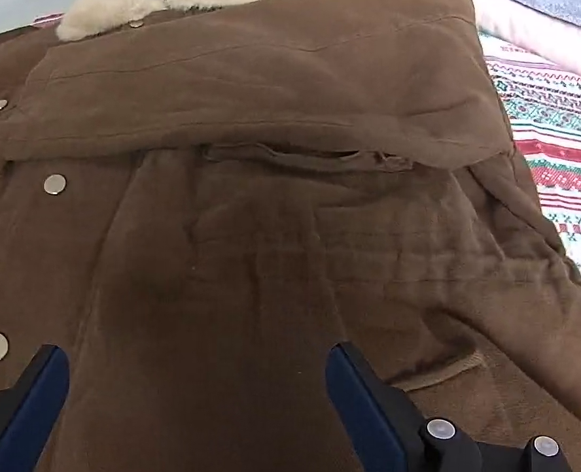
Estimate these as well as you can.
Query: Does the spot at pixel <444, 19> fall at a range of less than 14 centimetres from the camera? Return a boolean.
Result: False
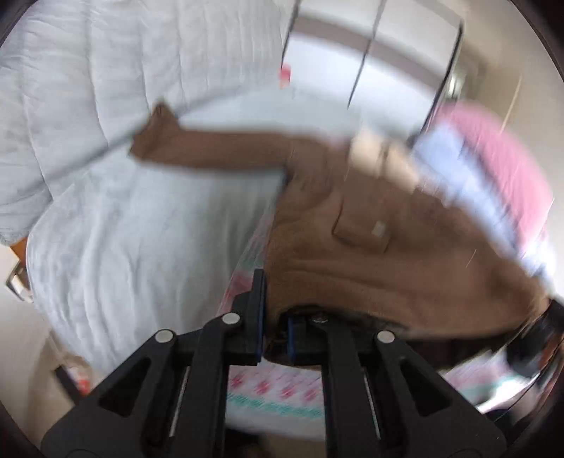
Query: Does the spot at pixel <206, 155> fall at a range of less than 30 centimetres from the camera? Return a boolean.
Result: False
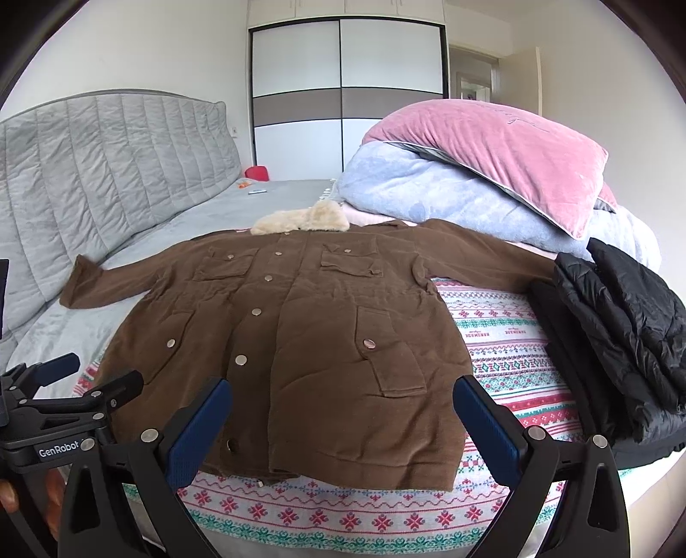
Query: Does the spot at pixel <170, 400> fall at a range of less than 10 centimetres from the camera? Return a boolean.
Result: False
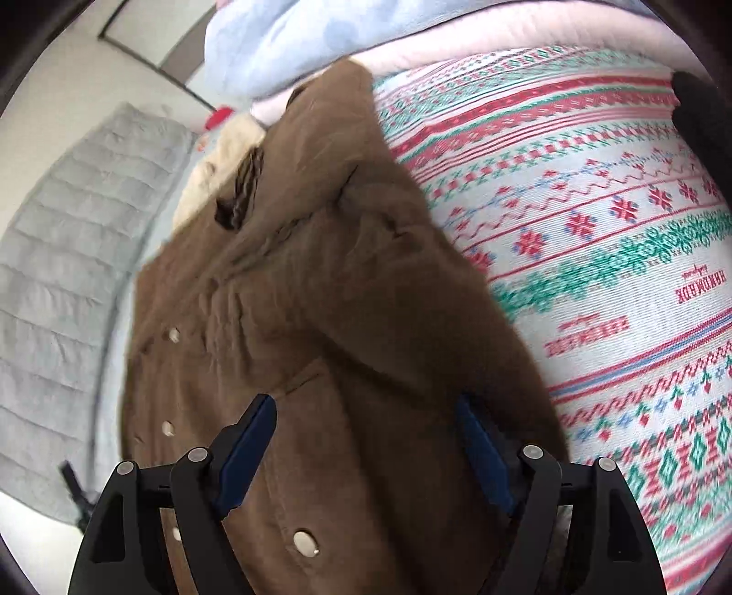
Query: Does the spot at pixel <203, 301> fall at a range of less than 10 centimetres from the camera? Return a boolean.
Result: False
